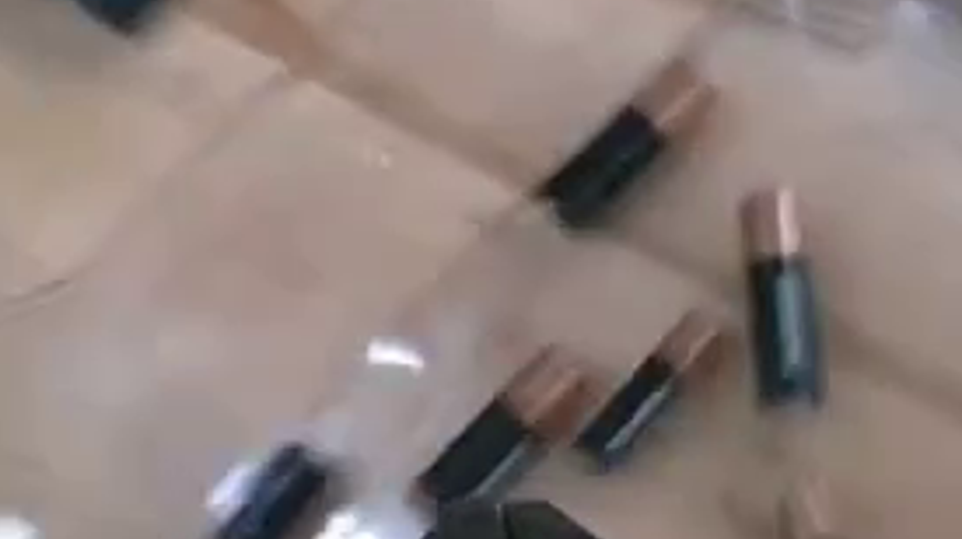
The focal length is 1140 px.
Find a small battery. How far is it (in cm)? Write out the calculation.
Pixel: (487, 456)
Edges: (435, 509), (576, 368)
Size in the image = sqrt((576 - 435)**2 + (509 - 368)**2) = 199 px
Real size ~ 4.8 cm
Distance from the camera = focal length * real size / size in the image = 1140 * 4.8 / 199 = 27.5 cm
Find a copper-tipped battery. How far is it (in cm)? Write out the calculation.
Pixel: (687, 351)
Edges: (587, 459), (716, 320)
Size in the image = sqrt((716 - 587)**2 + (459 - 320)**2) = 190 px
Real size ~ 4.4 cm
Distance from the camera = focal length * real size / size in the image = 1140 * 4.4 / 190 = 26.4 cm
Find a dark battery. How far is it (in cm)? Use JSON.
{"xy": [781, 281], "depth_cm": 25.3}
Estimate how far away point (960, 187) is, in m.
0.255
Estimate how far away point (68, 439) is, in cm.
32.8
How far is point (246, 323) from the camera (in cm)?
31.7
